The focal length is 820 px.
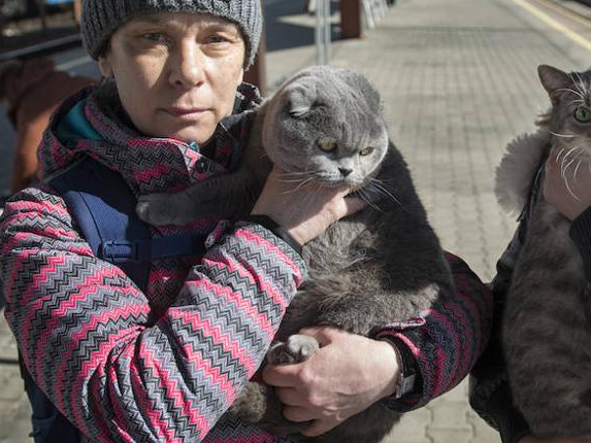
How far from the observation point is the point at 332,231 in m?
1.91

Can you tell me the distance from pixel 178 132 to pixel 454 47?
18.5 meters

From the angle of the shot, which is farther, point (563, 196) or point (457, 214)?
point (457, 214)

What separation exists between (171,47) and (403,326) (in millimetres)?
762

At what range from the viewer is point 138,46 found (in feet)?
5.74

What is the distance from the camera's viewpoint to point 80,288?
60.7 inches

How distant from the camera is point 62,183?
171 centimetres

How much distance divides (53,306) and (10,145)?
428 inches

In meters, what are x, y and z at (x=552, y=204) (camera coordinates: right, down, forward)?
(0.60, -0.04, 1.85)

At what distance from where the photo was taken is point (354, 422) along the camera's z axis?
1.75 meters

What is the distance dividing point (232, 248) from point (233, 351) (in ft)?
0.64

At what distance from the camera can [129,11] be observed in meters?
1.71

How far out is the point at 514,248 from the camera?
2165 mm

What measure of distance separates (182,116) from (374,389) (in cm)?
69

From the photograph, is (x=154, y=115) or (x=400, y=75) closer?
(x=154, y=115)

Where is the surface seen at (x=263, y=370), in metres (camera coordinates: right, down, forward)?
(-0.06, 0.30, 1.68)

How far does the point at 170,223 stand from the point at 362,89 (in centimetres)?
64

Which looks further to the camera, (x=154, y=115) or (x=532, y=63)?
(x=532, y=63)

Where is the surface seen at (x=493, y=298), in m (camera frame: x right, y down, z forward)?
(0.52, 0.20, 2.09)

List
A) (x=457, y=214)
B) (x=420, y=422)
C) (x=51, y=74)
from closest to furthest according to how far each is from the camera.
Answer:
(x=420, y=422)
(x=51, y=74)
(x=457, y=214)

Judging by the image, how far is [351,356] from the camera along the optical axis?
165 cm

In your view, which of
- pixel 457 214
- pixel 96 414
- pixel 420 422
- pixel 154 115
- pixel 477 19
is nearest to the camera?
pixel 96 414

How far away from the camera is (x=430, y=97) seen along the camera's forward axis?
13448 millimetres
